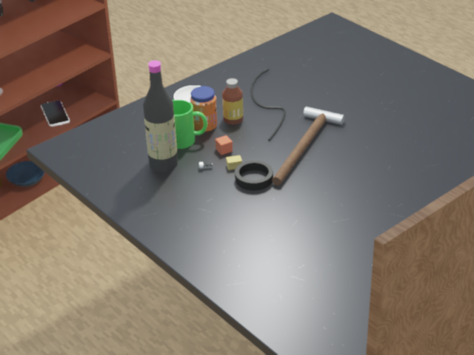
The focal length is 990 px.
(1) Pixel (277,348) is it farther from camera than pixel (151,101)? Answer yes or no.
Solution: no
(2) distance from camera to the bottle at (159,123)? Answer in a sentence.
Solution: The camera sees the bottle at (159,123) at a depth of 2.47 metres.
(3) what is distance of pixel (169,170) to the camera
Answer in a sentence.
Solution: The z-distance from the camera to pixel (169,170) is 2.56 metres.
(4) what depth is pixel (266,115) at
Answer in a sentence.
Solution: The camera is separated from pixel (266,115) by 2.76 metres.
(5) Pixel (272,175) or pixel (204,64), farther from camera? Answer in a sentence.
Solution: Looking at pixel (272,175) and pixel (204,64), the one further back is pixel (204,64).
